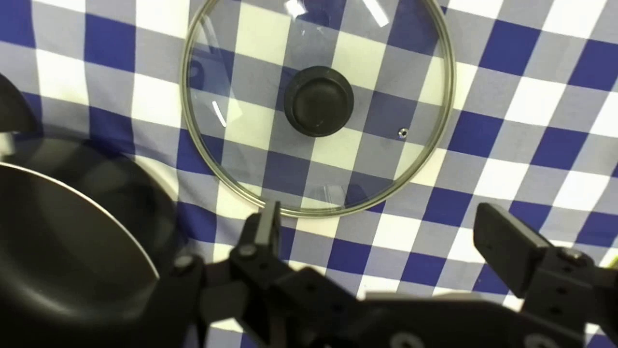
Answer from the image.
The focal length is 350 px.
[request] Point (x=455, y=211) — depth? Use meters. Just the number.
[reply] 0.362
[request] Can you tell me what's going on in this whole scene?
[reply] A clear round lid with a dark knob lies on a blue, white and grey checked cloth. Dark, rounded cookware sits at the left edge, and black gripper parts reach in from the bottom.
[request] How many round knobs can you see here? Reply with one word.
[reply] One
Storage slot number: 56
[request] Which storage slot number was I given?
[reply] The storage slot number is 56.
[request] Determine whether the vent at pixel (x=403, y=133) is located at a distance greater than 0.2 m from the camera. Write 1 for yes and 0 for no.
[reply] 1
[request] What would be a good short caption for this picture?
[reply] Glass lid on a checkered cloth
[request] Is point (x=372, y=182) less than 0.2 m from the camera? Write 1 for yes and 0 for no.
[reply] 0
